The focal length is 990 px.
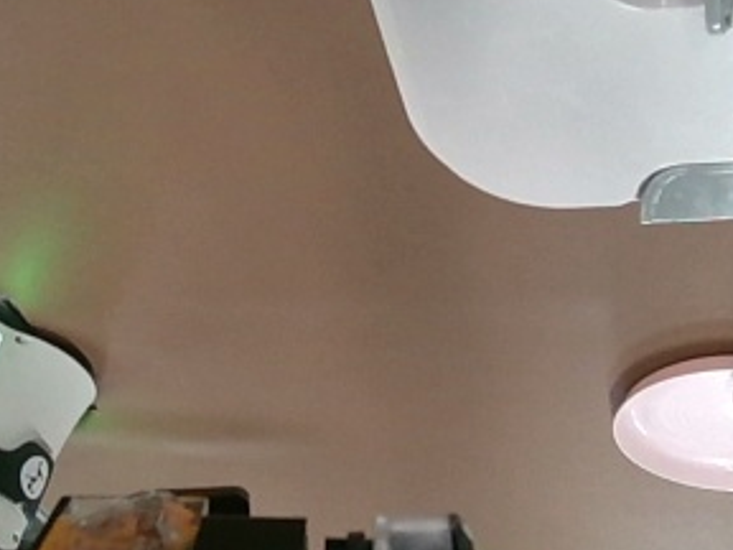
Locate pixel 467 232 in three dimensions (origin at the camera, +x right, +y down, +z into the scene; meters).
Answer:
(0.066, -0.028, 0.666)

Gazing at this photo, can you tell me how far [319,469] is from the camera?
990 mm

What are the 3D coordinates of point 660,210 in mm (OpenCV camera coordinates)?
(117, -26, 400)

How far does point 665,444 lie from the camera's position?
0.814 meters

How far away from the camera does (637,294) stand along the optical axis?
68.9cm

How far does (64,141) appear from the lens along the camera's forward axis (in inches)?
25.88

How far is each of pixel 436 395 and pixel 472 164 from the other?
0.462 metres

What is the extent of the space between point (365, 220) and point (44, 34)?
9.41 inches

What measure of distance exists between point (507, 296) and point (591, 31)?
384mm

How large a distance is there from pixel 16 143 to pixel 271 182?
180mm

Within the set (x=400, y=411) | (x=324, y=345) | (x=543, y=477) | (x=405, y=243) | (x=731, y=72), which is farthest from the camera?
(x=543, y=477)

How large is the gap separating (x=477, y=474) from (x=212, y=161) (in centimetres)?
44.4

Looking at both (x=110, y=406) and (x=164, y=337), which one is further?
(x=110, y=406)

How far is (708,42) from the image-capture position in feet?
1.110

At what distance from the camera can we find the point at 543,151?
38.8cm

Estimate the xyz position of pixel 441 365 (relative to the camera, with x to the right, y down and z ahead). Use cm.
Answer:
(5.9, 7.2, 80.1)

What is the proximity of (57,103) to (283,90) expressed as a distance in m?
0.156

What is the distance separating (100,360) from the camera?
2.910ft

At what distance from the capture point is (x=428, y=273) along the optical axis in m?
0.709

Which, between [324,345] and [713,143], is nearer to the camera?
[713,143]

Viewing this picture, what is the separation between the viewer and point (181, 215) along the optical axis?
70.0cm

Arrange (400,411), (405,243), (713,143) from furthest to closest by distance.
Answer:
(400,411) > (405,243) > (713,143)

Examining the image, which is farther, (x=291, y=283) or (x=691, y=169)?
(x=291, y=283)
